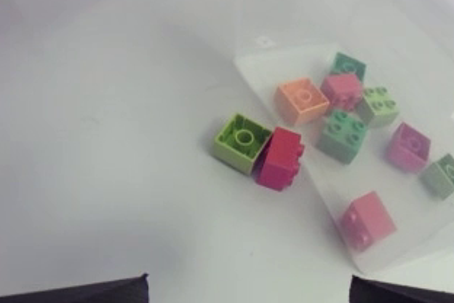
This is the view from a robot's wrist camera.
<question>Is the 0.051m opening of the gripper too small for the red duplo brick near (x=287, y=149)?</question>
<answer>no</answer>
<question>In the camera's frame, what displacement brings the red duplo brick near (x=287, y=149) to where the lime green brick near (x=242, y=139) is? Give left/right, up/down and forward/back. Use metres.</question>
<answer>0.031 left, then 0.010 up, then 0.016 forward</answer>
